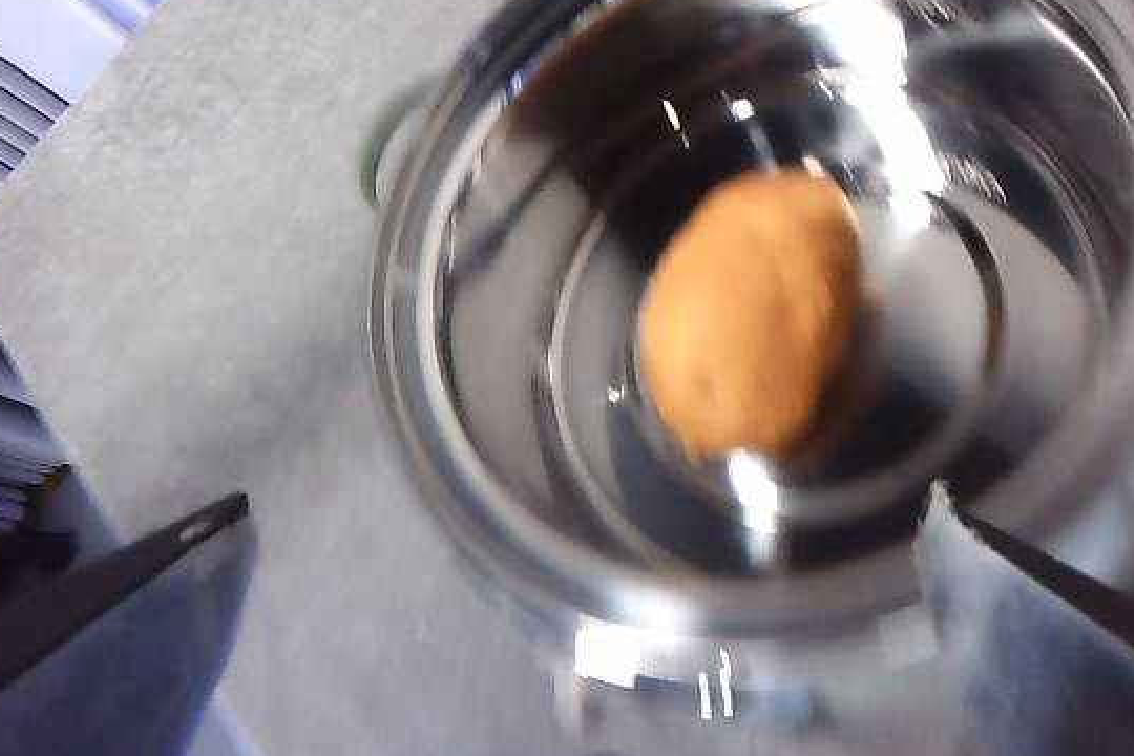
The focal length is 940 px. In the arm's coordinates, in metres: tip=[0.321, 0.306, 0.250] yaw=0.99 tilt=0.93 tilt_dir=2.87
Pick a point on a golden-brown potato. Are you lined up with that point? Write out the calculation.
Golden-brown potato: pixel (752, 311)
Going straight down, the gripper lands at: (744, 647)
Offset right in the picture ≈ 0.005 m
Offset up in the picture ≈ 0.099 m
Picture right, in the arm's axes = (cos(yaw), sin(yaw)) = (cos(0.99), sin(0.99)) = (0.549, 0.836)
Picture up, in the arm's axes = (-sin(yaw), cos(yaw)) = (-0.836, 0.549)
Move = offset right * picture right + offset up * picture up = 0.005 * (0.549, 0.836) + 0.099 * (-0.836, 0.549) = (-0.080, 0.059) m
New position = tip + move = (0.321, 0.306) + (-0.080, 0.059) = (0.241, 0.365) m
Length of the move = sqrt((-0.080)^2 + 0.059^2) = 0.099 m
Lined up (within 0.02 m)? 0.099 >= 0.02, so no
